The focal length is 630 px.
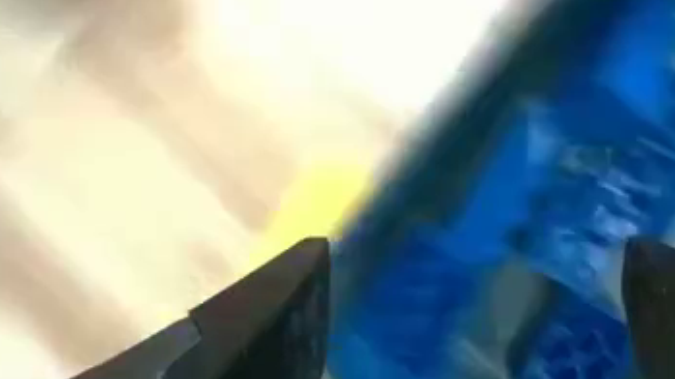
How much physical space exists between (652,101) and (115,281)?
0.241 m

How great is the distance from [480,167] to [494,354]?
0.085m

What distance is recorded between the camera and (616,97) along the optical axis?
0.712ft

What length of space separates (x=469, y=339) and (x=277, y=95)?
0.133m

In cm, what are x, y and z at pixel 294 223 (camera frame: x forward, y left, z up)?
(27.9, 1.8, -1.4)

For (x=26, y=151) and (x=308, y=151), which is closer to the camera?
(x=308, y=151)

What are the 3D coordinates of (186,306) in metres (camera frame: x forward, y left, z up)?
(0.292, 0.066, -0.052)

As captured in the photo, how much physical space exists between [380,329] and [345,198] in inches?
2.55

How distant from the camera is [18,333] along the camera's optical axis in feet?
1.012

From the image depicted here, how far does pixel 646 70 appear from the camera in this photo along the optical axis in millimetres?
217

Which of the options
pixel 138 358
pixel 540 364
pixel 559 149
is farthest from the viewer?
pixel 540 364

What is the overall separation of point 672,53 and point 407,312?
13.9cm

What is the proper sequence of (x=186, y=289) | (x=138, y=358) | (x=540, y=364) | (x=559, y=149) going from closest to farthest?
1. (x=138, y=358)
2. (x=559, y=149)
3. (x=540, y=364)
4. (x=186, y=289)

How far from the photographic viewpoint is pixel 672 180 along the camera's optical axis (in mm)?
224

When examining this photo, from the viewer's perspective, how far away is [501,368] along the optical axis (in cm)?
26.4

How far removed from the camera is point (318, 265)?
96 millimetres

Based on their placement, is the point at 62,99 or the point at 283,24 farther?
the point at 62,99

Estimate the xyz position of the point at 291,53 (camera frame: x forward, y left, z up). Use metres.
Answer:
(0.272, 0.019, 0.059)

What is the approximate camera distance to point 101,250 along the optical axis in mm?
297

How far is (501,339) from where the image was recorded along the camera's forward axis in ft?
0.861

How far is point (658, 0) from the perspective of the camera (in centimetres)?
21.6

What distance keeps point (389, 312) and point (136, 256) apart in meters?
0.126
